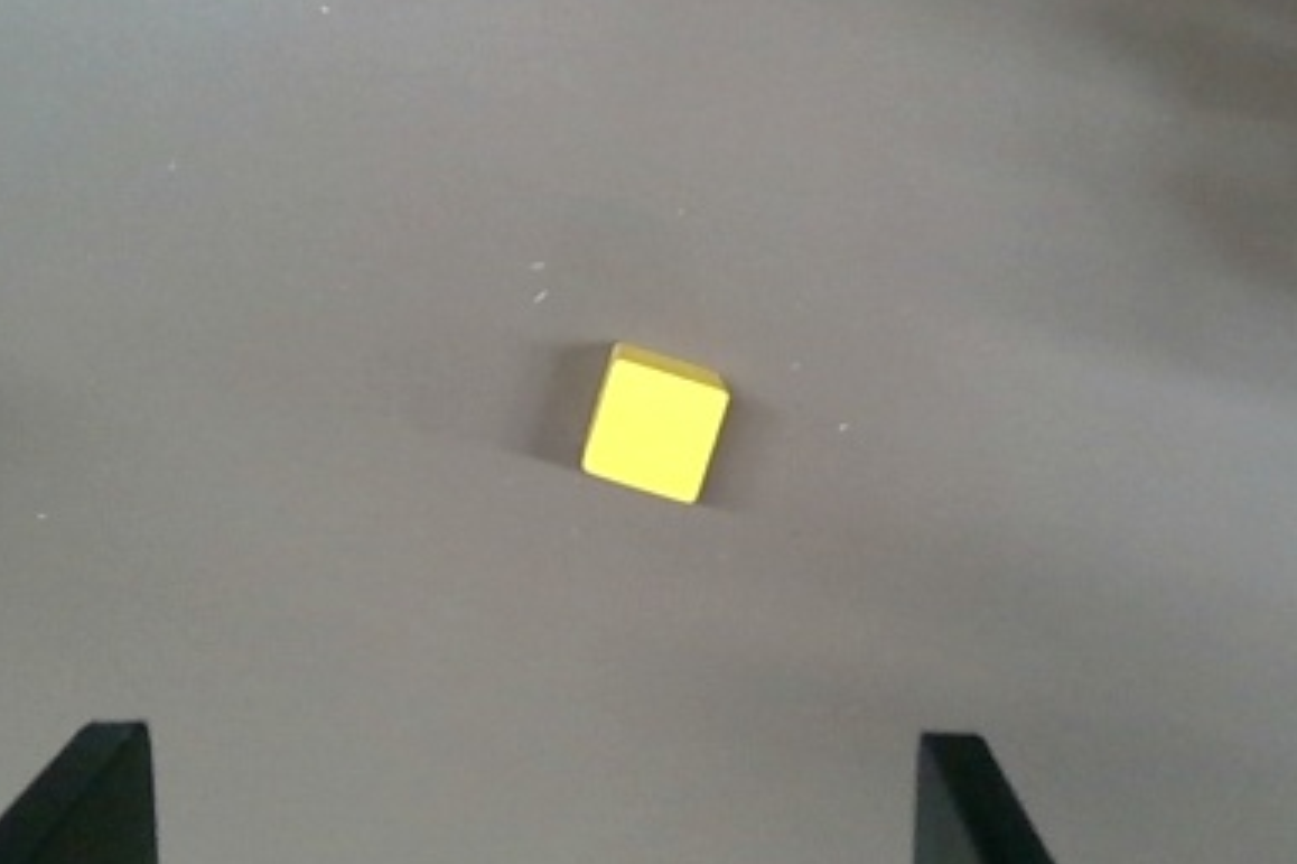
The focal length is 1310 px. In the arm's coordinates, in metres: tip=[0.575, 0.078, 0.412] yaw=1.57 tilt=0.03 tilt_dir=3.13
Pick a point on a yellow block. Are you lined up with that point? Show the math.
Yellow block: at (660, 411)
Spot straight below the gripper: (600, 348)
Gap right in the image ≈ 0.024 m
Gap up in the image ≈ -0.020 m
Image right, in the arm's axes = (cos(yaw), sin(yaw)) = (cos(1.57), sin(1.57)) = (0.001, 1.000)
Image up, in the arm's axes = (-sin(yaw), cos(yaw)) = (-1.000, 0.001)
Move = gap right * image right + gap up * image up = 0.024 * (0.001, 1.000) + (-0.020) * (-1.000, 0.001) = (0.020, 0.024) m
New position = tip + move = (0.575, 0.078) + (0.020, 0.024) = (0.595, 0.102) m
Length of the move = sqrt(0.020^2 + 0.024^2) = 0.031 m
Lined up (within 0.02 m)? 0.031 >= 0.02, so no
